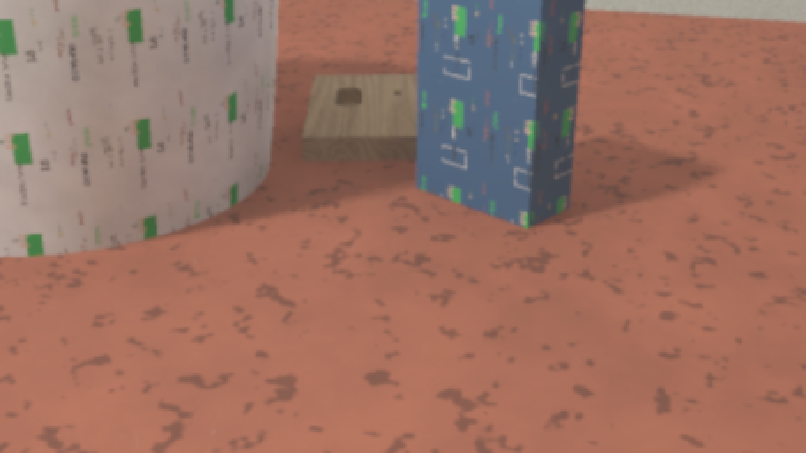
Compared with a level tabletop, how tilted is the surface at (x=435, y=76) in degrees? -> 90
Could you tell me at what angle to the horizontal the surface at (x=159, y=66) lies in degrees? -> 86
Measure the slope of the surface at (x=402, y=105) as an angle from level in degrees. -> 1
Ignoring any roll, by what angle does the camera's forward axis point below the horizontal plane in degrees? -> 25
